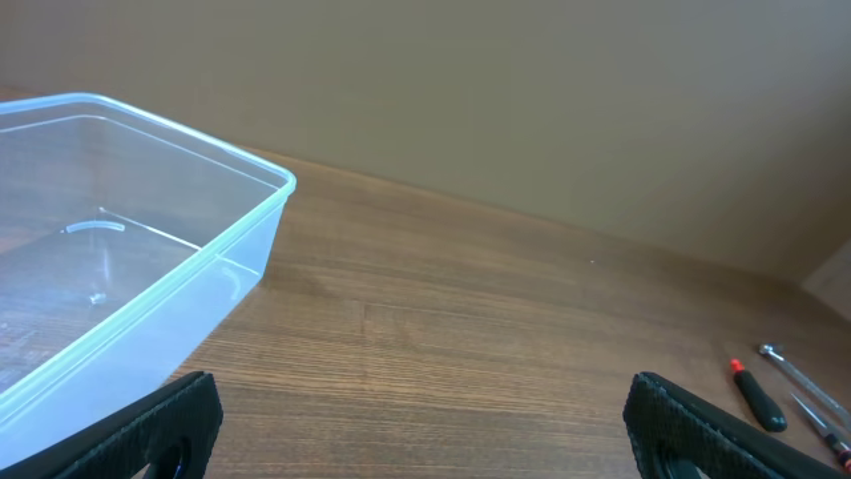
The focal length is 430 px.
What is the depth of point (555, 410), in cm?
35.4
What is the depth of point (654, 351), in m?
0.482
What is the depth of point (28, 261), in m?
0.302
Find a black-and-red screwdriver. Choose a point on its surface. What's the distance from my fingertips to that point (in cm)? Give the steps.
Where the fingertips would meet: at (421, 394), depth ≈ 9.5 cm
Black-and-red screwdriver: at (758, 394), depth ≈ 45.5 cm
Ahead = object depth - fingertip depth = 45.5 - 9.5 = 36.0 cm
Right of the fingertips ≈ 35.6 cm
Down from the fingertips ≈ 12.9 cm
Distance = √(ahead² + right² + down²) = √(36.0² + 35.6² + 12.9²) = 52.2 cm
